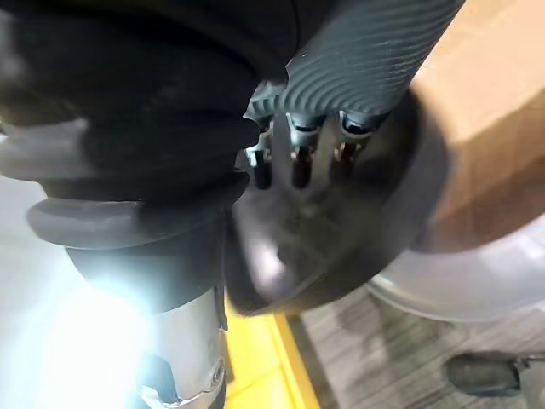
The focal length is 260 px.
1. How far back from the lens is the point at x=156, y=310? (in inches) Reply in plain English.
Maybe 3.0 inches.
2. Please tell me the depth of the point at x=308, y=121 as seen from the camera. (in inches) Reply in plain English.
4.8 inches.
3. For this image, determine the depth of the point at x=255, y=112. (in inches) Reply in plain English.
Depth: 3.9 inches.
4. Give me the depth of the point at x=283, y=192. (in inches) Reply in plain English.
It's roughly 7.5 inches from the lens.
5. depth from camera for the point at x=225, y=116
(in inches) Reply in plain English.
It's about 2.5 inches away.
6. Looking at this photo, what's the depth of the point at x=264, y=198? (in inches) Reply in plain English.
About 7.8 inches.
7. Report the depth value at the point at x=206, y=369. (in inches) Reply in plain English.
Approximately 3.7 inches.
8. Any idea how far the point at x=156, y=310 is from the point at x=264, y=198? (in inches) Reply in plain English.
Best guess: 5.2 inches.
